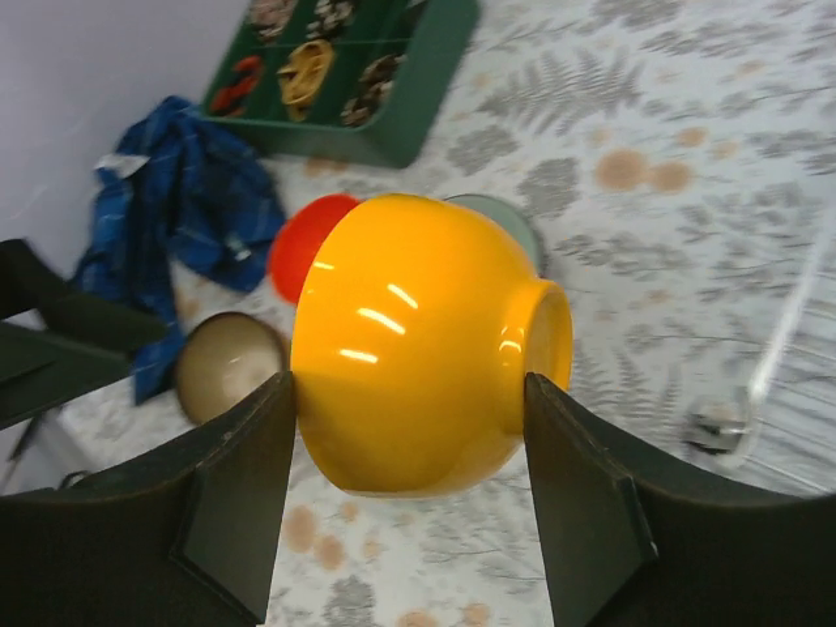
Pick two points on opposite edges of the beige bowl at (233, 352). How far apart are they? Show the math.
Real span ≈ 10.6 cm
Edge pixels: (177, 393), (269, 327)
Span in the image = √((269 − 177)² + (393 − 327)²) = 113 px
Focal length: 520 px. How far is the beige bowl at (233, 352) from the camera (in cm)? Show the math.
Depth = focal length × real span / span in the image = 520 × 10.6 / 113 = 48.8 cm
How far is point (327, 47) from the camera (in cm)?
55.6
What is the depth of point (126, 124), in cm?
70.4
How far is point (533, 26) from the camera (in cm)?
52.3
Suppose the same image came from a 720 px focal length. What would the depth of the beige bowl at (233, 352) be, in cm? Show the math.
Depth = focal length × real span / span in the image = 720 × 10.6 / 113 = 67.5 cm
